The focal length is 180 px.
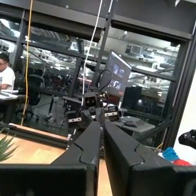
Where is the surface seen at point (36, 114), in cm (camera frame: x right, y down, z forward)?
(-127.2, 33.3, 356.6)

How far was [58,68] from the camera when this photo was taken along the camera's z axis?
3.598 metres

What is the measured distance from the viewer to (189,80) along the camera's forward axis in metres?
0.758

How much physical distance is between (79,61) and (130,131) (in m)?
2.543

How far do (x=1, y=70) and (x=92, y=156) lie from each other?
2.818 meters

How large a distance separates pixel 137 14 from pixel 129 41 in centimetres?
52.8

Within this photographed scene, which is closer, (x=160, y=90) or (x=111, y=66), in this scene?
(x=111, y=66)

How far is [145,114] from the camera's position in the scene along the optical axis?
12.145 ft

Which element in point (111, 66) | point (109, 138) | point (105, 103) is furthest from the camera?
point (111, 66)

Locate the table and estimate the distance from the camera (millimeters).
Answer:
(32, 151), 657 millimeters

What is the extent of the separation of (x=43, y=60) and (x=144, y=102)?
7.350 ft

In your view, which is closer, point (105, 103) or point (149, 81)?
point (105, 103)

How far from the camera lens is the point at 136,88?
3660mm

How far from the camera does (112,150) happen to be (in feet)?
0.264

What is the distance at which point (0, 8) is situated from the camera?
10.761 ft

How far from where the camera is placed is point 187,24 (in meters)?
3.354

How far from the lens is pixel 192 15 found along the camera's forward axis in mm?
3349

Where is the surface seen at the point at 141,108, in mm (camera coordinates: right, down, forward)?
(880, 208, 3692)
